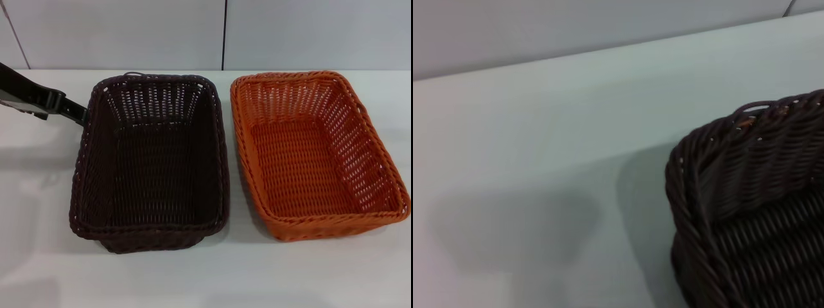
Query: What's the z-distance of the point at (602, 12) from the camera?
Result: 0.447 m
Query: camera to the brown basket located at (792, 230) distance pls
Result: 0.410 m
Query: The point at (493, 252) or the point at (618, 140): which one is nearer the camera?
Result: The point at (493, 252)
